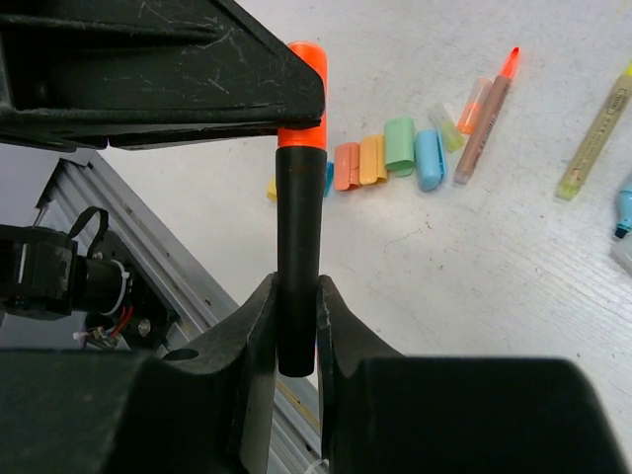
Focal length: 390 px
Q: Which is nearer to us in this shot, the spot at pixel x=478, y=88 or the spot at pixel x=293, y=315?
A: the spot at pixel x=293, y=315
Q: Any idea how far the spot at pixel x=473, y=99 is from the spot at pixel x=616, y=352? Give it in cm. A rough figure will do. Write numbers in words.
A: nineteen centimetres
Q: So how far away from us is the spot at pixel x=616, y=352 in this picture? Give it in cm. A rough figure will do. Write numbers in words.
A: twenty-one centimetres
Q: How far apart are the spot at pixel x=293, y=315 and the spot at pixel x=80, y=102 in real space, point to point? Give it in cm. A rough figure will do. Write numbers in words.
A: eight centimetres
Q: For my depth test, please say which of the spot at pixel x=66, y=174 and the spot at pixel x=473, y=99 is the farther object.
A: the spot at pixel x=66, y=174
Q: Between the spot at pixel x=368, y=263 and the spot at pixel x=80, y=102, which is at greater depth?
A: the spot at pixel x=368, y=263
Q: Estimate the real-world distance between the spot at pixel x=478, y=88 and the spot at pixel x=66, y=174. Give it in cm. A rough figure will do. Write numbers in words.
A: sixty-six centimetres
